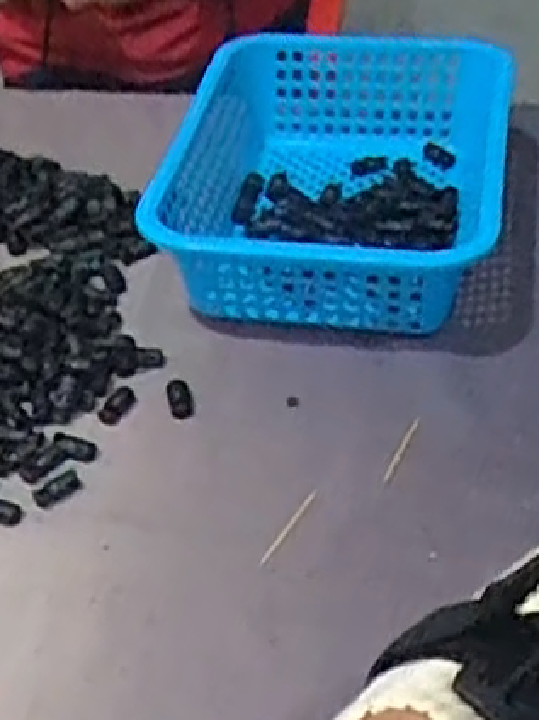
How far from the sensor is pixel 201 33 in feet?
3.732

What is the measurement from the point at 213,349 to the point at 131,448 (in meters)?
0.103

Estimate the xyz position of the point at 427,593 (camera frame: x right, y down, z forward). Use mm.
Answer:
(81, 119, 547)

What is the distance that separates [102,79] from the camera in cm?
119.0

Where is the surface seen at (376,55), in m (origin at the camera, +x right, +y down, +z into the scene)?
(0.082, -0.231, 0.875)

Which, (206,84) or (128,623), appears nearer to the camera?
(128,623)

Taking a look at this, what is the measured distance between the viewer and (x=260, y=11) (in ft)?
3.788

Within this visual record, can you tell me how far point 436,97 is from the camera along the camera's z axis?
87.8 centimetres

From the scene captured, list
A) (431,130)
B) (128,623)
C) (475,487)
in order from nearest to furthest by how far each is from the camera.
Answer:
(128,623) → (475,487) → (431,130)

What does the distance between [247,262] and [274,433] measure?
113 millimetres

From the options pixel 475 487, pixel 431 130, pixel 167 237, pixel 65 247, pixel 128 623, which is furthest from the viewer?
pixel 431 130

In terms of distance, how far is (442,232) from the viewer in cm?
76.0

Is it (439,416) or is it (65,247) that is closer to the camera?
(439,416)

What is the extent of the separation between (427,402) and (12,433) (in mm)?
251

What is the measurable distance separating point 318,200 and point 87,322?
0.222m

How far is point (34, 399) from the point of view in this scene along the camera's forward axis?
0.664 m

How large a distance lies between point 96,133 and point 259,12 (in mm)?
250

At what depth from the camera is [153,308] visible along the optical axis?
2.394ft

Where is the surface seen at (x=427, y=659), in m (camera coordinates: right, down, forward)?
(0.039, 0.073, 0.259)

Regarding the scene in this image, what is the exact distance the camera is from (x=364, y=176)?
2.842 ft

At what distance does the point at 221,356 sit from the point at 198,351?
16 mm

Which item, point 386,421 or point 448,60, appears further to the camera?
point 448,60

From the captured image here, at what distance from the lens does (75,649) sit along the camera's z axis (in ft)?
1.745
